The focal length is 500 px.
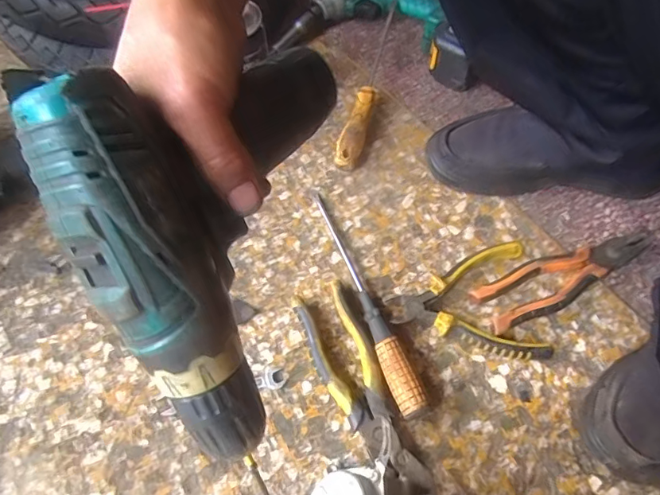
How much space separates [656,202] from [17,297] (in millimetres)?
680

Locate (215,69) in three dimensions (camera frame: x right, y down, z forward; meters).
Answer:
(-0.050, -0.078, 0.220)

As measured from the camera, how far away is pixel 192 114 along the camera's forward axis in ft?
0.706

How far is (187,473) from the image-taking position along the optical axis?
1.409 ft

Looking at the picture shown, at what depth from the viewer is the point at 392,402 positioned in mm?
441

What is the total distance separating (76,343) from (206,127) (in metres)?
0.353

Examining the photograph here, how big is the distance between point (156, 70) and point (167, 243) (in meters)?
0.077

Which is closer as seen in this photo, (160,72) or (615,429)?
(160,72)

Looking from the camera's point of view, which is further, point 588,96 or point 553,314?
point 553,314

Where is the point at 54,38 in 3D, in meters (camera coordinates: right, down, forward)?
(-0.297, -0.225, 0.541)

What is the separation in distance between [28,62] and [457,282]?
1.784 feet

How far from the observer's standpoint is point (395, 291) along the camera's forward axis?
0.507 meters

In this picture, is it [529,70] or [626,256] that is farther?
[626,256]

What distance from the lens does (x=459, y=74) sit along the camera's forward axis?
0.585 metres

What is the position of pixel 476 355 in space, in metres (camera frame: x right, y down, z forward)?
(0.139, 0.102, 0.474)

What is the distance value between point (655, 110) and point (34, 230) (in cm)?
62.1

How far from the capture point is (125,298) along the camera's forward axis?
0.665 feet

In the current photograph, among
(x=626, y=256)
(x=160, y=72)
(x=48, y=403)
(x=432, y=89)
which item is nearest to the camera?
(x=160, y=72)

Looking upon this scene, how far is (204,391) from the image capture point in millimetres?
230

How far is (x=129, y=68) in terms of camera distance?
223 millimetres

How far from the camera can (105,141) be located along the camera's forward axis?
0.192 meters

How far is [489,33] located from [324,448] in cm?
37.4

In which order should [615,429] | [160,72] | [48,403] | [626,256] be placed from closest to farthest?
[160,72] → [615,429] → [48,403] → [626,256]
